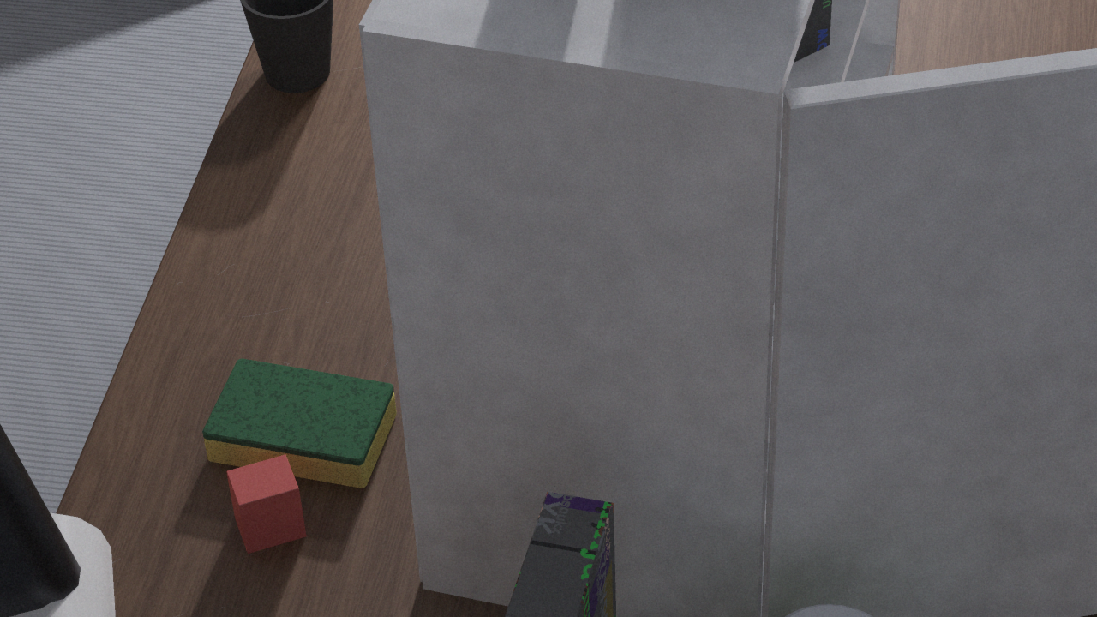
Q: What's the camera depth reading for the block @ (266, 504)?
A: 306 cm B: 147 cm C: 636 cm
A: B: 147 cm
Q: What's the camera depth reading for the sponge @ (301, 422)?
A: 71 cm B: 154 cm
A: B: 154 cm
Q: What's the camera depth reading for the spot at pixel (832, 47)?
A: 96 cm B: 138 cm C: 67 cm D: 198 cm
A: B: 138 cm
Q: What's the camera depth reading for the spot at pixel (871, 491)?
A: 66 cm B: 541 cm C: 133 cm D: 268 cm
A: C: 133 cm
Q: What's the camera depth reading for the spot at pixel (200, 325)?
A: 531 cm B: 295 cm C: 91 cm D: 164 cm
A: D: 164 cm
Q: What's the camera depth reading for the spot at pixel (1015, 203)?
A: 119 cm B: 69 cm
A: A: 119 cm
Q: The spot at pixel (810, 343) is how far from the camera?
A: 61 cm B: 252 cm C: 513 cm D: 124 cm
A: D: 124 cm
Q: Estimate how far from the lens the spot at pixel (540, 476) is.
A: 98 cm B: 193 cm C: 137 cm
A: C: 137 cm
